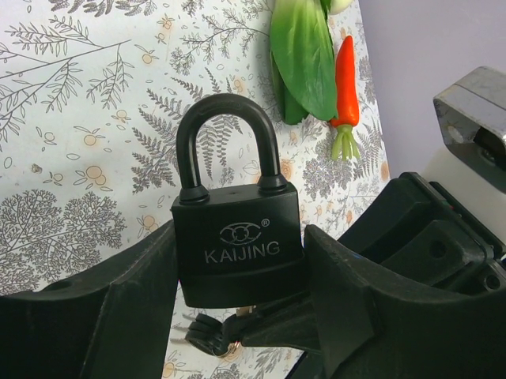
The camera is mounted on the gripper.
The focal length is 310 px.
- Is the black KAIJING padlock more than 3cm in width?
a) Yes
b) No
- a
- please estimate depth for the black KAIJING padlock
a) 27.0cm
b) 8.7cm
c) 12.7cm
d) 18.5cm
- c
- length the black KAIJING padlock please
a) 2.0cm
b) 3.2cm
c) 8.7cm
d) 5.3cm
- c
